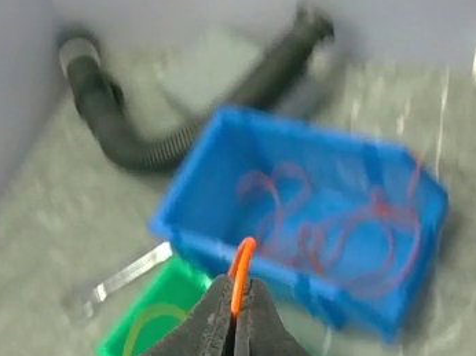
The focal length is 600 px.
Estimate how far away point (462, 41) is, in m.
0.662
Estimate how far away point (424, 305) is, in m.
0.563
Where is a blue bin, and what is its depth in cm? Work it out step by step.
Position in the image: (333, 171)
Endpoints: (186, 158), (431, 264)
Apparent size = √((431 - 186)² + (264 - 158)²) = 267 px
Real size ≈ 25.7 cm
Depth = focal length × real size / apparent size = 600 × 25.7 / 267 = 57.8 cm
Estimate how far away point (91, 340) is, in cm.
66.4
